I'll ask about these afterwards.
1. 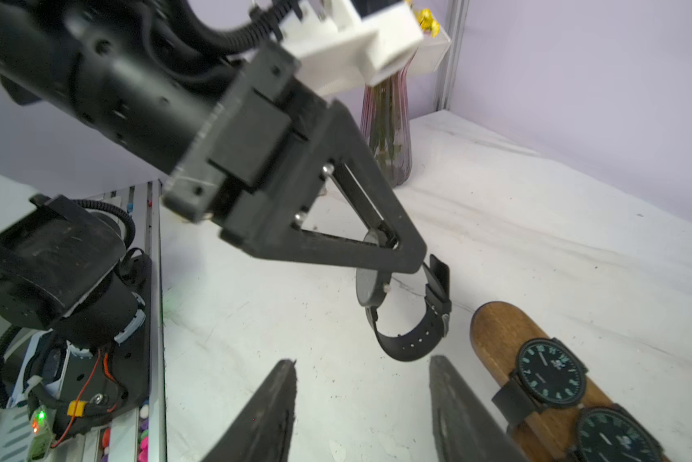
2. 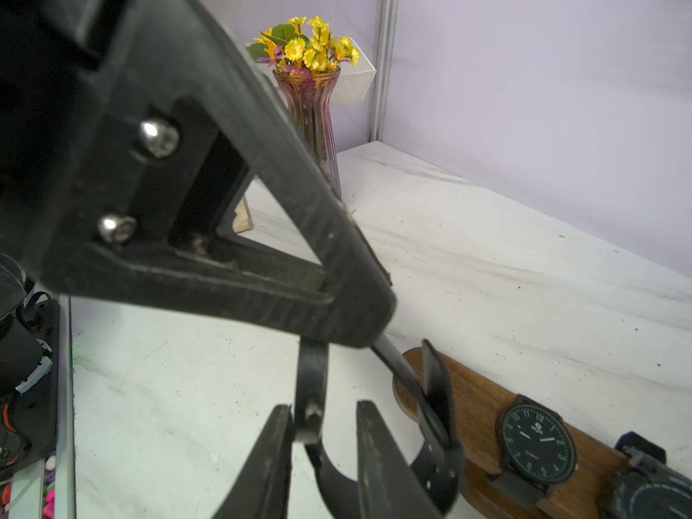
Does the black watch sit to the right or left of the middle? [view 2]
right
